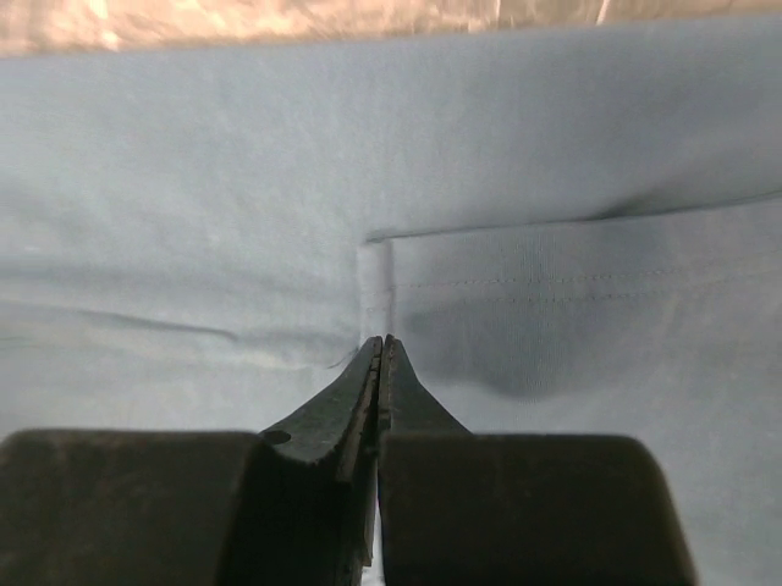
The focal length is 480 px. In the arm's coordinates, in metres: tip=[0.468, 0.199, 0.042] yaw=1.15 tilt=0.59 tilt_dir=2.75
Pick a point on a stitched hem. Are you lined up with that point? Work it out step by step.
Stitched hem: pixel (380, 269)
Where the gripper would land: (387, 328)
Error right in the picture ≈ -0.002 m
Error up in the picture ≈ 0.020 m
Picture right, in the arm's axes = (cos(yaw), sin(yaw)) = (cos(1.15), sin(1.15)) = (0.408, 0.913)
Picture up, in the arm's axes = (-sin(yaw), cos(yaw)) = (-0.913, 0.408)
Move = error right * picture right + error up * picture up = -0.002 * (0.408, 0.913) + 0.020 * (-0.913, 0.408) = (-0.019, 0.006) m
Goal = tip + move = (0.468, 0.199) + (-0.019, 0.006) = (0.449, 0.205) m
Length of the move = sqrt((-0.019)^2 + 0.006^2) = 0.01992 m
Lined up (within 0.02 m)? 0.01992 < 0.02, so yes
